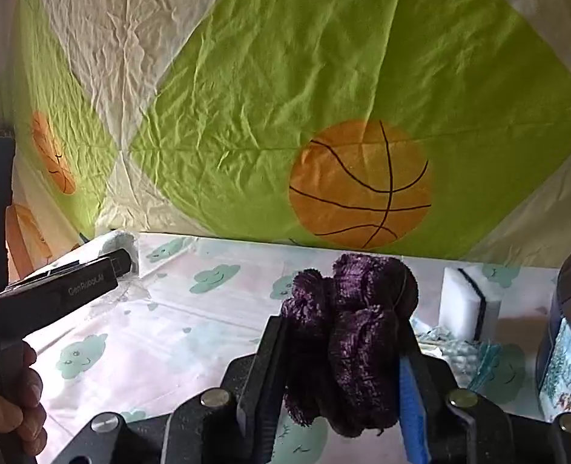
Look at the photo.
[request] Is point [36, 161] more remote from the camera than point [404, 39]? Answer yes or no.
[reply] Yes.
[request] What's the distance to point [399, 177] from the camera position? A rough figure will do.
[reply] Approx. 338 mm.
[request] How far is point [331, 287] from me, looking through this camera? A rough figure will do.
[reply] Approx. 118 mm.
[request] Find the distance between point [506, 7] and the camera. A rough figure will do.
[reply] Approx. 225 mm.
